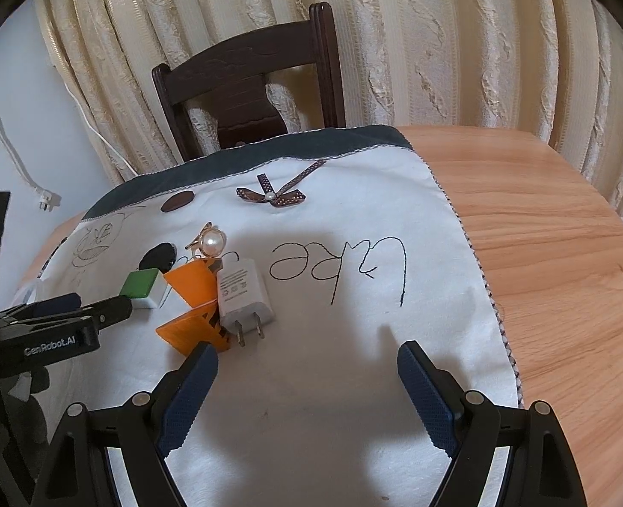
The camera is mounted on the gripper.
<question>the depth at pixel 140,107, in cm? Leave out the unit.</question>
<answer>46.5</answer>
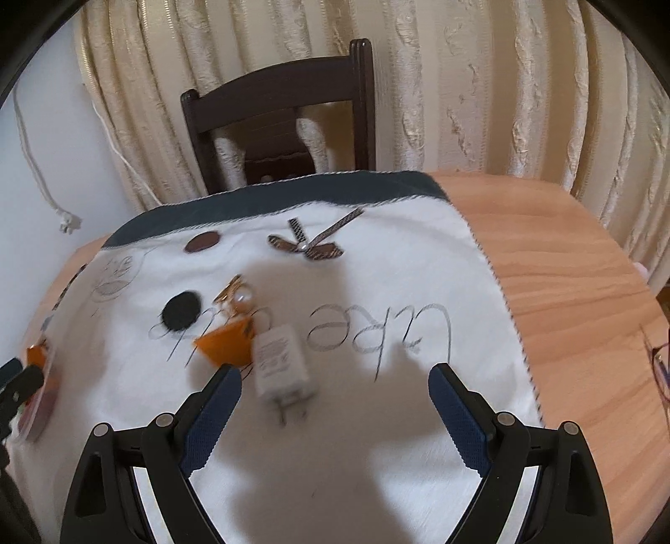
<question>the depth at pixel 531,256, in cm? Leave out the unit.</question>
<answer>19.7</answer>
